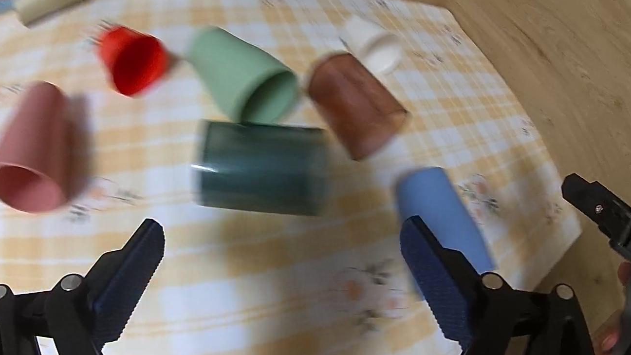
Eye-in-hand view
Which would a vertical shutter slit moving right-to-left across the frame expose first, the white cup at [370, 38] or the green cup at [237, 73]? the white cup
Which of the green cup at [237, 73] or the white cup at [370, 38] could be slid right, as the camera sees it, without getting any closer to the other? the white cup
